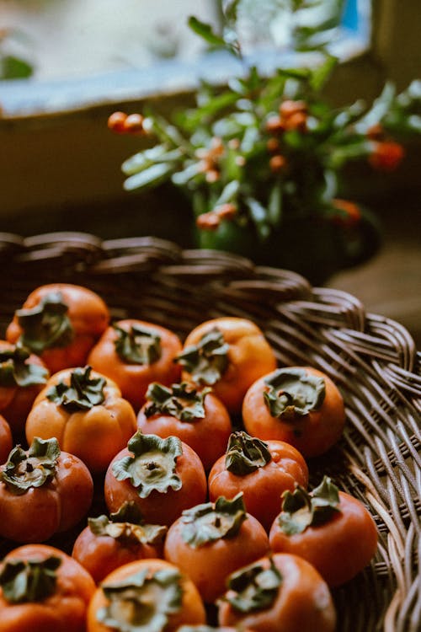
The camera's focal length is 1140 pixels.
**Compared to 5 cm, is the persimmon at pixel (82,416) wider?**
Yes.

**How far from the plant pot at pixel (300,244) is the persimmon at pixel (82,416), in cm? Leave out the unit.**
30.4

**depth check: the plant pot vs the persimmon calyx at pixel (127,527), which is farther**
plant pot

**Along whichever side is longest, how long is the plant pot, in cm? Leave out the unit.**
16.1

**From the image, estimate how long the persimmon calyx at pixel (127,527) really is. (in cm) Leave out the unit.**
4.9

